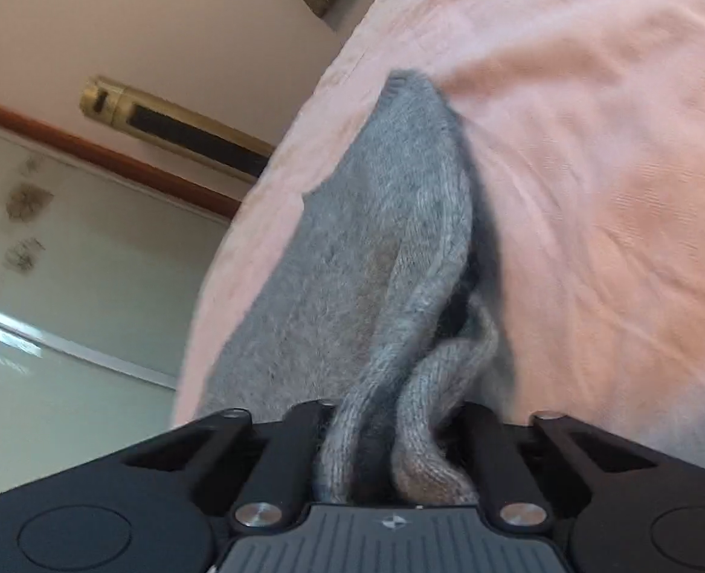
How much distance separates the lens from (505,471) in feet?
0.221

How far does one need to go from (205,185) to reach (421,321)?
1557 millimetres

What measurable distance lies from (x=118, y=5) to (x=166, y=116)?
44.2 centimetres

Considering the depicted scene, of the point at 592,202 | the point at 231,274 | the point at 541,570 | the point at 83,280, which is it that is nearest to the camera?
the point at 541,570

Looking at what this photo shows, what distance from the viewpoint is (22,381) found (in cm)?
78.8

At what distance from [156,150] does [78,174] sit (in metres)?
0.296

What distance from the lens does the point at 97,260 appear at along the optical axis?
3.765 ft

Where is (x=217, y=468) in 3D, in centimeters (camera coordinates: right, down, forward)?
(-2.4, 3.1, 7.1)

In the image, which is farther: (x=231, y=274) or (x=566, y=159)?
(x=231, y=274)

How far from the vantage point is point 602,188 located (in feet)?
0.315

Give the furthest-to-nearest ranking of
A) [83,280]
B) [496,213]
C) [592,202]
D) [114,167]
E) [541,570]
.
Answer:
1. [114,167]
2. [83,280]
3. [496,213]
4. [592,202]
5. [541,570]

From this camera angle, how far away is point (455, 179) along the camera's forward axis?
5.45 inches

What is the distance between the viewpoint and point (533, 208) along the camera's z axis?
0.390ft

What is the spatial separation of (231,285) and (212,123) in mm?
844

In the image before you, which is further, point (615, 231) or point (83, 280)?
point (83, 280)

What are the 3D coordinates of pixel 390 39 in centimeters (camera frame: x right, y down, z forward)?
(2.7, -19.6, 32.0)

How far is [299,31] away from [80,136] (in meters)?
0.853

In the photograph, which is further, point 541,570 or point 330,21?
point 330,21

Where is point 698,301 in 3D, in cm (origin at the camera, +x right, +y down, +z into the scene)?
(6.5, 0.3, 6.7)

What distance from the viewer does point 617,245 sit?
0.088 m

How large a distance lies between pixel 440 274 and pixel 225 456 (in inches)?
2.79

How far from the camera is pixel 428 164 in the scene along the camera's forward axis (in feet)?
0.495

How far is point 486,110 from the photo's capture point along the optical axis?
0.519 feet
